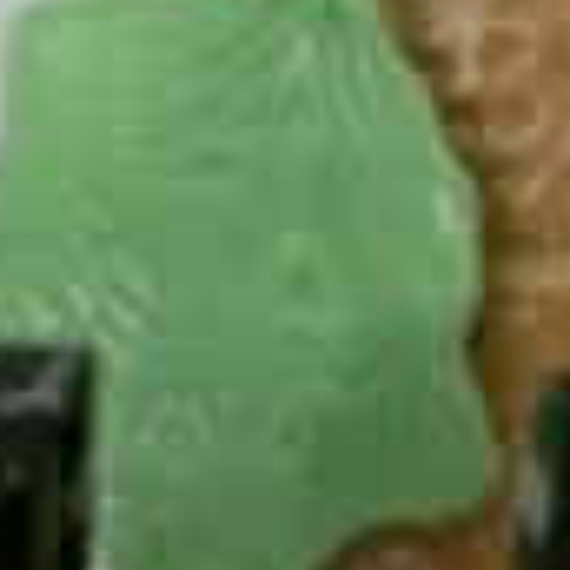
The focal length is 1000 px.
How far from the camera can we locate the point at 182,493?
0.093 metres

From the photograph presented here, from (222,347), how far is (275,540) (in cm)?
2.4

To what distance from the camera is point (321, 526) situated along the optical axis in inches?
3.91

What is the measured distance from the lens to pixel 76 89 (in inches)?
4.44

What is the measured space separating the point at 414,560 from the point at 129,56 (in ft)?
0.205

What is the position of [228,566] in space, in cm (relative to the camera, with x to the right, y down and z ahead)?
(-0.6, 3.1, 11.1)

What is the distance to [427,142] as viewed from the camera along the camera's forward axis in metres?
0.099

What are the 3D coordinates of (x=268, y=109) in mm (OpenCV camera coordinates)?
(-2, -18, 102)

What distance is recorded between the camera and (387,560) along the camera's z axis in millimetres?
108

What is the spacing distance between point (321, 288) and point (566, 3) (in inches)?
1.42

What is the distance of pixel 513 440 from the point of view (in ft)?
0.333

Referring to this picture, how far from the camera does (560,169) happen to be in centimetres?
9.7

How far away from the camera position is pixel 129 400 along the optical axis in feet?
0.301

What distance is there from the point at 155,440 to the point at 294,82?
0.039 m

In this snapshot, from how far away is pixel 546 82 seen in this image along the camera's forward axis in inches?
3.81

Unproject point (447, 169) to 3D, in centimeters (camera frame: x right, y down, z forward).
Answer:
(1.6, -1.1, 9.8)

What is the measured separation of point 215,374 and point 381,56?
0.036 metres
